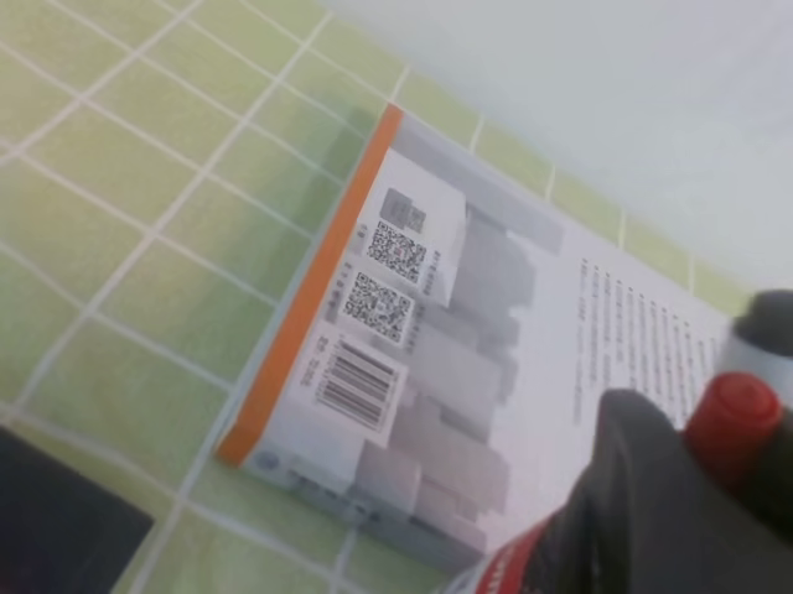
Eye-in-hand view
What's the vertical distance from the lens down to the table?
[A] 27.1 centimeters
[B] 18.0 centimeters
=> B
